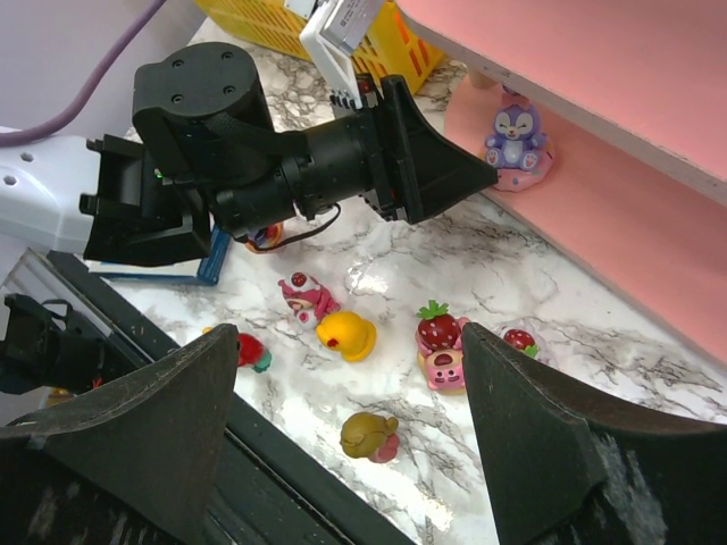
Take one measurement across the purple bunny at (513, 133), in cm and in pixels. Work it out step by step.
Physical span ≈ 4.3 cm
Endpoints: (493, 125), (544, 146)
Span in pixels = √((544 − 493)² + (146 − 125)²) = 55 px
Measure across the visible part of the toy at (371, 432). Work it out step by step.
Physical span ≈ 3.0 cm
Endpoints: (367, 456), (374, 415)
Span in pixels = √((374 − 367)² + (456 − 415)²) = 42 px
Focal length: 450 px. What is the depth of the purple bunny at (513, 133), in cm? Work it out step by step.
Distance from the camera = focal length × physical span ÷ span in pixels = 450 × 4.3 ÷ 55 = 35.2 cm
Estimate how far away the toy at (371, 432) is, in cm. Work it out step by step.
Distance from the camera = focal length × physical span ÷ span in pixels = 450 × 3.0 ÷ 42 = 32.1 cm
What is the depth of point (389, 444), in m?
0.358
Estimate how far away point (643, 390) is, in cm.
31.5
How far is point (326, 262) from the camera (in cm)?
46.3
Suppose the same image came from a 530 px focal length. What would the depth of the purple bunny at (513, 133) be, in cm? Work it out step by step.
Distance from the camera = focal length × physical span ÷ span in pixels = 530 × 4.3 ÷ 55 = 41.4 cm
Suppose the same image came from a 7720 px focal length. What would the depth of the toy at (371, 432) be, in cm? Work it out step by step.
Distance from the camera = focal length × physical span ÷ span in pixels = 7720 × 3.0 ÷ 42 = 551.4 cm
